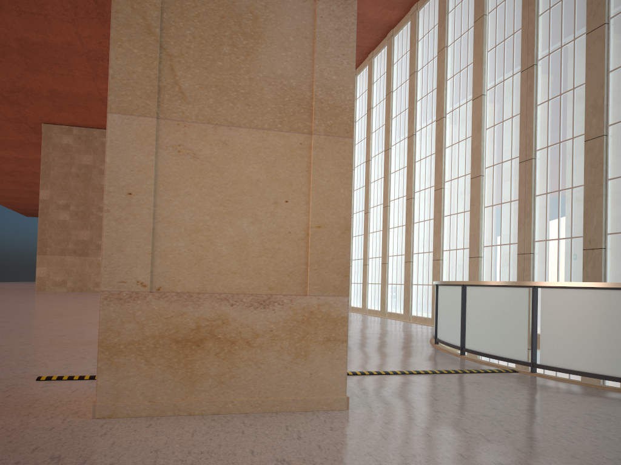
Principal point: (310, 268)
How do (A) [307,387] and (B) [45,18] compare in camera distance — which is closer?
(A) [307,387]

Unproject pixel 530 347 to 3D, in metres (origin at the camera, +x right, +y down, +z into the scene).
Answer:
(8.00, 2.92, 19.53)

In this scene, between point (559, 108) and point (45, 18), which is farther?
point (45, 18)

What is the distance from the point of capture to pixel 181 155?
254 inches

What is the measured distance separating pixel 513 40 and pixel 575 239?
8.87 meters

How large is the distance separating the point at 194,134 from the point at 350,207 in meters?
2.16

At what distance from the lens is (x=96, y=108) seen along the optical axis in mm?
49899

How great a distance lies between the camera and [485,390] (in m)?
8.43

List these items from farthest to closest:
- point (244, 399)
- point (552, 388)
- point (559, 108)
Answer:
point (559, 108), point (552, 388), point (244, 399)

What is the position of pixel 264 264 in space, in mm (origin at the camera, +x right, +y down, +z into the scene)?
(-579, -34, 6694)

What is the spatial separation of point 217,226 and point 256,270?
2.40 ft

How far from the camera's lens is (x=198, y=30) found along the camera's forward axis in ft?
21.5

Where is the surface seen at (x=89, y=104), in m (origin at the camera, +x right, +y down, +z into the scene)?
(-20.14, -14.89, 48.90)

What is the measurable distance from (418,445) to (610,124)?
15.1m

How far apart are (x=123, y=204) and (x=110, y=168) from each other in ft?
1.45

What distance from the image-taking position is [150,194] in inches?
249

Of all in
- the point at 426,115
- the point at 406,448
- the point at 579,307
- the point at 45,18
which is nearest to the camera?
the point at 406,448

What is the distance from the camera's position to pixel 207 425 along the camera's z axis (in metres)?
5.93

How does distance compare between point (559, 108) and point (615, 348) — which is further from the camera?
point (559, 108)

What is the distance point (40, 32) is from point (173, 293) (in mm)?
36069

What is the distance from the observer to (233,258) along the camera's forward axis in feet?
21.6

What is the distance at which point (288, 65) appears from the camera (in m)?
6.83

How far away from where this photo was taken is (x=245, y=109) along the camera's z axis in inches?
263
